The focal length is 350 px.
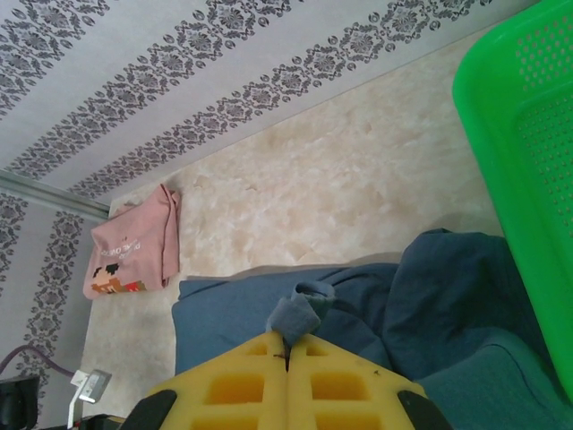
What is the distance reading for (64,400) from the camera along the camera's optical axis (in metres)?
0.80

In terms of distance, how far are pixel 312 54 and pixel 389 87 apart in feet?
0.41

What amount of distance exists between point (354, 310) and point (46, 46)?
21.53 inches

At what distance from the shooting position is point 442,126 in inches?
17.71

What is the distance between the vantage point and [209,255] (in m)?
0.64

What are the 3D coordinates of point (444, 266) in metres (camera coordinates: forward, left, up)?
(0.362, -0.163, -0.049)

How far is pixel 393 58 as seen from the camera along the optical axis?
504mm

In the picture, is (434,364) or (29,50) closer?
(434,364)

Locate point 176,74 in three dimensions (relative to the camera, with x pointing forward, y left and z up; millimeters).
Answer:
(532, 167, 219)

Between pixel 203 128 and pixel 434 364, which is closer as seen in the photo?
pixel 434 364

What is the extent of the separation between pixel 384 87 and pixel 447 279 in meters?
0.31

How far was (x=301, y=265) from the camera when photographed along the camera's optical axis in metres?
0.52

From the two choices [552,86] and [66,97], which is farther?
[66,97]

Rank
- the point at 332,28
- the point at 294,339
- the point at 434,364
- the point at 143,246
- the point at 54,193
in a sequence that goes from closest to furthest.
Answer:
1. the point at 294,339
2. the point at 434,364
3. the point at 332,28
4. the point at 143,246
5. the point at 54,193

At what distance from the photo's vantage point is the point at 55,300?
2.762 ft

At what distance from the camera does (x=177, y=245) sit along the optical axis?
0.70 meters

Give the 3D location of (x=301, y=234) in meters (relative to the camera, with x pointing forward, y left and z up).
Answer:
(0.533, -0.022, -0.023)

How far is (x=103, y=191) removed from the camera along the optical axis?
35.13 inches

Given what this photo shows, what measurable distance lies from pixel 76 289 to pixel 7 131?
0.41 meters

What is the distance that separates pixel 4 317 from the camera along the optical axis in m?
0.76

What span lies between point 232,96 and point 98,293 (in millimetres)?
549

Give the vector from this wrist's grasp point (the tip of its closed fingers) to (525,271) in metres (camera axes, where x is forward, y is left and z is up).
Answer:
(0.178, -0.185, -0.006)

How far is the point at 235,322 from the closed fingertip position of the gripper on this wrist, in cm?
48.5

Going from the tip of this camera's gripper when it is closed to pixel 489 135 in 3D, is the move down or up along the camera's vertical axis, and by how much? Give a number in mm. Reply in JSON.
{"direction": "up", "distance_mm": 112}

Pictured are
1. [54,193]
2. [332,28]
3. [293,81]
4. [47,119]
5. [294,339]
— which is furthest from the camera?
[54,193]

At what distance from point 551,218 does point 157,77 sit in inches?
21.49

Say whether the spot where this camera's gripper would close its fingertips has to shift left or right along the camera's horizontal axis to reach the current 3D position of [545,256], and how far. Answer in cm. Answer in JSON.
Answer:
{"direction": "right", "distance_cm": 21.8}
